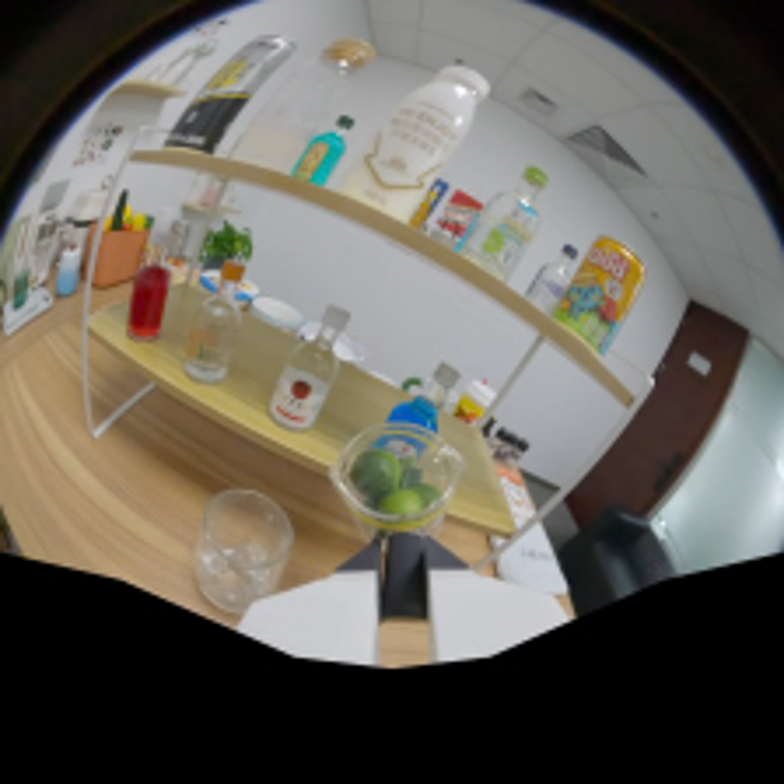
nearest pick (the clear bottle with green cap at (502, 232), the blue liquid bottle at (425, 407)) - The clear bottle with green cap
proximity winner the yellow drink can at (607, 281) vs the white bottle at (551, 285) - The yellow drink can
